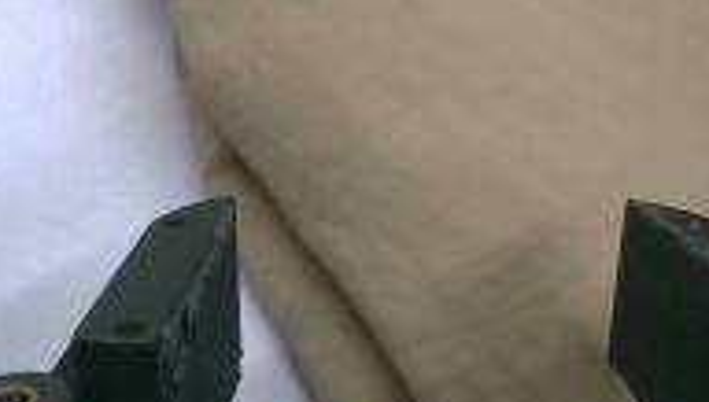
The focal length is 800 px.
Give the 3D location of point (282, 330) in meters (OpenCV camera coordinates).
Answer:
(-0.010, 0.019, 0.115)

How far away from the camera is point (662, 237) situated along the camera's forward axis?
90 mm

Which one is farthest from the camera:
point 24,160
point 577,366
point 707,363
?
point 24,160

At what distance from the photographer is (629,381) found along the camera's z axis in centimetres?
9.6

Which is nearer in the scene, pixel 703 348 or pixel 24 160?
pixel 703 348

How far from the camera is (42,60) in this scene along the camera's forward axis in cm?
15.4

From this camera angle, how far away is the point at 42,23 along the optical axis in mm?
159

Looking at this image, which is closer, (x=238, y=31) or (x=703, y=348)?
(x=703, y=348)

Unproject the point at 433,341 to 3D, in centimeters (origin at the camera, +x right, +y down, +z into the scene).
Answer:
(1.1, 1.9, 10.8)

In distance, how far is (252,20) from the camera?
0.143 metres

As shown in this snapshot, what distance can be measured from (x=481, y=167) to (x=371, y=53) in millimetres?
31

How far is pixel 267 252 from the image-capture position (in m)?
0.123

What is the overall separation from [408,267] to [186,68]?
61mm

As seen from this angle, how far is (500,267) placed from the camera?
0.114 metres

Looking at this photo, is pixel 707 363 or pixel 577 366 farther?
pixel 577 366

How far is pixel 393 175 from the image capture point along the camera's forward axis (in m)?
0.125

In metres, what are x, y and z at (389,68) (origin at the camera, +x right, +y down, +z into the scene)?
(0.006, -0.024, 0.145)

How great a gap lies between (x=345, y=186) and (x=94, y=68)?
0.205 ft

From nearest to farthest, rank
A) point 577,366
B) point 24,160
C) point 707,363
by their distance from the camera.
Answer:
point 707,363 → point 577,366 → point 24,160

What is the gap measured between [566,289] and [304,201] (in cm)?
4.1

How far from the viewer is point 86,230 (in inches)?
5.27

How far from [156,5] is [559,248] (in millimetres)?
100
